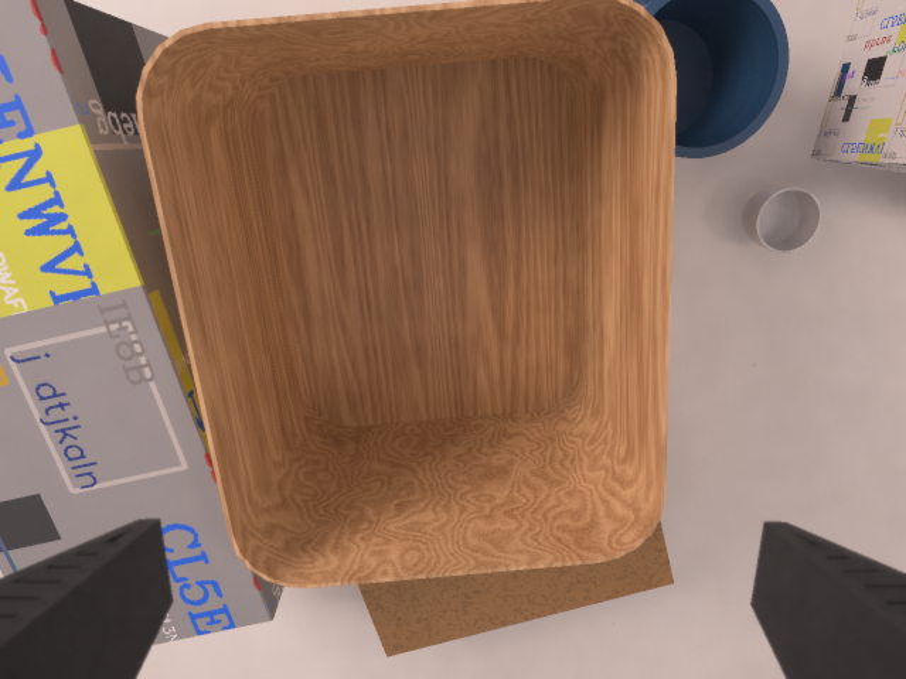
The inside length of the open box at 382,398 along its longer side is 19.2 cm.
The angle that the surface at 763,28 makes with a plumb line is 2 deg.
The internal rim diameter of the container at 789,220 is 3.1 cm.
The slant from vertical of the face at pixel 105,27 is 0 deg.
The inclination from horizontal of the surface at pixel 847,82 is 90 deg.
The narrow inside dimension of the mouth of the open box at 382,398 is 15.8 cm.
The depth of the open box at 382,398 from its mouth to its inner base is 13.8 cm.
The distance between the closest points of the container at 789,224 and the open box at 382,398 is 8.7 cm.
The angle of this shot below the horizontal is 72 deg.
